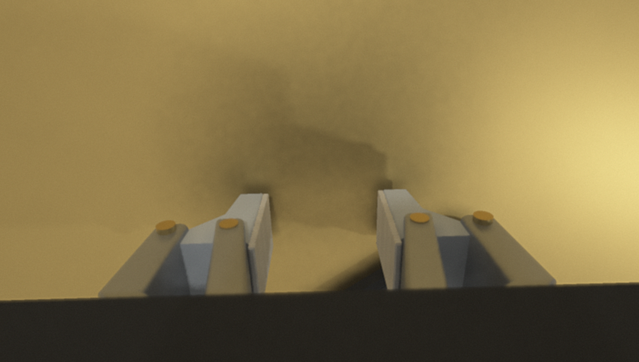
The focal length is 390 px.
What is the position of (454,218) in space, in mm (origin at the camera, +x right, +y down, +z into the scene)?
(42, 12, 122)

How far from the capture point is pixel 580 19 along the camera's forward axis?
0.101 m

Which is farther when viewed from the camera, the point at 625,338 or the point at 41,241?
the point at 41,241

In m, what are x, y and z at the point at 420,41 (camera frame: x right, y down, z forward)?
(0.027, -0.037, 0.103)

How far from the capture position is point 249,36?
102mm

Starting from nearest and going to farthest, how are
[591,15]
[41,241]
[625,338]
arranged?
[625,338] → [591,15] → [41,241]

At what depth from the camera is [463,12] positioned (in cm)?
10.0

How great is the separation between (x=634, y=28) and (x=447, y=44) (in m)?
0.048

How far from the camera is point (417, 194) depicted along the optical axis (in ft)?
0.390

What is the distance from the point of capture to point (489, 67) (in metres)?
0.105

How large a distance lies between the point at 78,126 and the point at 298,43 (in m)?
0.067

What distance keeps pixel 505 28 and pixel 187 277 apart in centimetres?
10.3

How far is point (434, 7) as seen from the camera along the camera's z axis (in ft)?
0.326

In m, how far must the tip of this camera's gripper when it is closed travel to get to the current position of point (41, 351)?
0.079

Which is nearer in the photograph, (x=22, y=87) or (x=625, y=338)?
(x=625, y=338)

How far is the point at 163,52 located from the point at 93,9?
0.064 feet

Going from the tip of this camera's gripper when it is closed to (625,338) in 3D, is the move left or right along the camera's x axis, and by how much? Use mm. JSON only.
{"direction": "right", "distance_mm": 35}

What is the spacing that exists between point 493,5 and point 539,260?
0.267 feet

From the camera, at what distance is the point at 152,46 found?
0.337ft

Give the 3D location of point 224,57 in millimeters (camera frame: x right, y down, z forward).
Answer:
(-25, -33, 104)

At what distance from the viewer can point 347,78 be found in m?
0.106

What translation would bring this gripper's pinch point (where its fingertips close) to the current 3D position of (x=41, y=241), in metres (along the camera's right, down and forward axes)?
(-0.090, 0.008, 0.007)

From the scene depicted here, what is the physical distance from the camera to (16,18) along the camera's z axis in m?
0.100

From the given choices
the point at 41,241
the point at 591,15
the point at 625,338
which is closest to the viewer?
the point at 625,338

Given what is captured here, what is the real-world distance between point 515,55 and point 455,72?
0.052 feet
